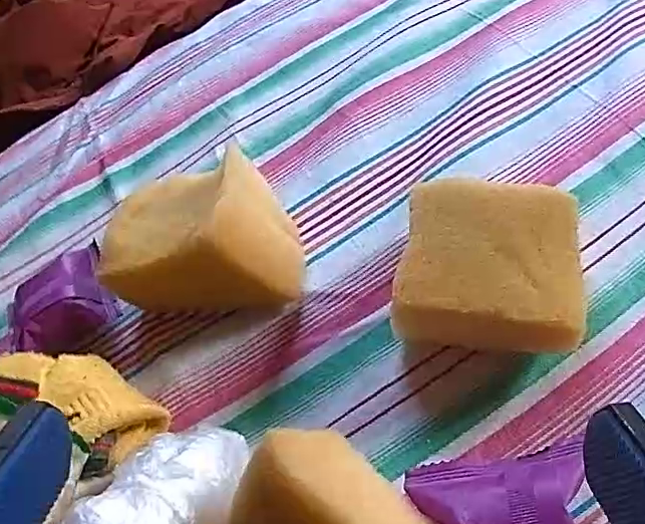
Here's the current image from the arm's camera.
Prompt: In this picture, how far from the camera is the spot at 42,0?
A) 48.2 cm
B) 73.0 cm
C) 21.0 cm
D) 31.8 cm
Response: A) 48.2 cm

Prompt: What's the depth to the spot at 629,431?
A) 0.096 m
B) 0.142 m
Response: A) 0.096 m

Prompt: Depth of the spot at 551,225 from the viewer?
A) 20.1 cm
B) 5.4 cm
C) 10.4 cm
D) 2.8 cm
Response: A) 20.1 cm

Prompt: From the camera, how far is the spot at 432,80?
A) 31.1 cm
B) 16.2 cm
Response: A) 31.1 cm

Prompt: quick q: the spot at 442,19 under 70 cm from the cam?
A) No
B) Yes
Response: B) Yes

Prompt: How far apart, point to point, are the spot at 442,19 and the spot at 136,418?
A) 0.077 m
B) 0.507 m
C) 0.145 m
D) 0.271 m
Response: D) 0.271 m

